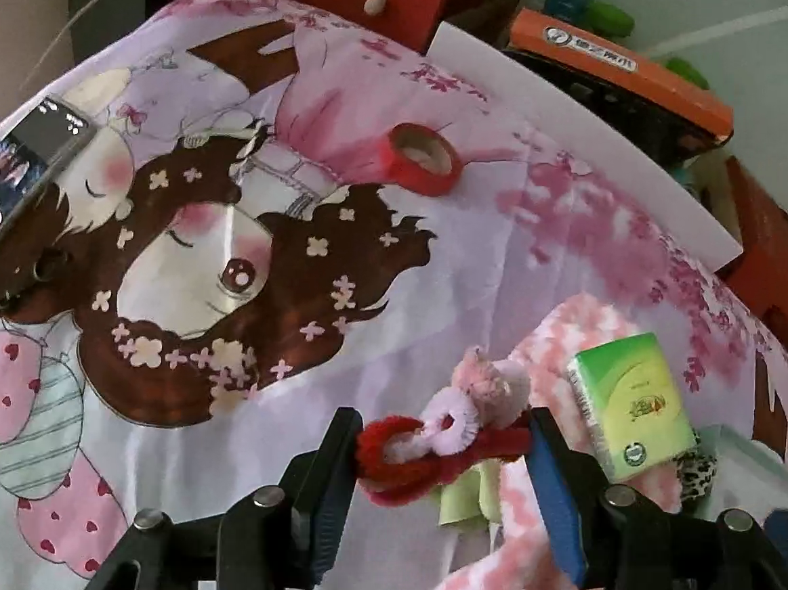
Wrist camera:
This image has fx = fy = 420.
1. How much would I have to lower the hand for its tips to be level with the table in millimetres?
The tips are 65 millimetres up.
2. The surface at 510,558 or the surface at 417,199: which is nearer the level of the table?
The surface at 417,199 is lower.
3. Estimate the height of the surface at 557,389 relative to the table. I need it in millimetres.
It's 42 millimetres up.
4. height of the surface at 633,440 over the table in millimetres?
Its height is 62 millimetres.
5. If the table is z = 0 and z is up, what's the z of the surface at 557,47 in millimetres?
Its height is 71 millimetres.
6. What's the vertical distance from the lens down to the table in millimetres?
The camera is at 188 millimetres.
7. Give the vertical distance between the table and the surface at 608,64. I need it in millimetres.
Its height is 86 millimetres.
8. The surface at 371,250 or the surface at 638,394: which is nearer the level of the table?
It's the surface at 371,250.
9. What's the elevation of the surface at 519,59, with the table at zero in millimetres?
It's 34 millimetres up.
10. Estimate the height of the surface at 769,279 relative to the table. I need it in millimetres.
Its height is 19 millimetres.
